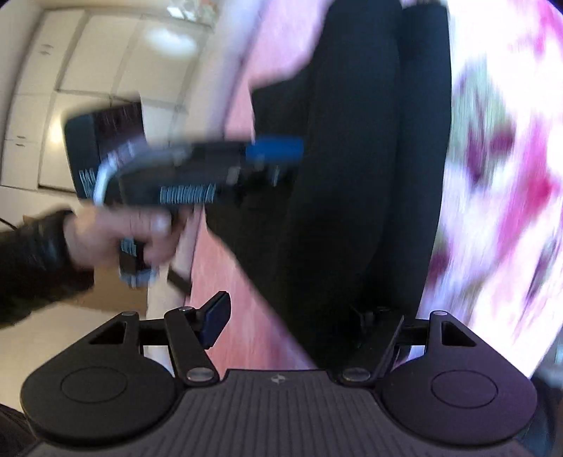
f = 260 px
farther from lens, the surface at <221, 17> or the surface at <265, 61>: The surface at <221, 17>
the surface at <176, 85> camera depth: 6.2 feet
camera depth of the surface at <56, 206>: 6.0 feet
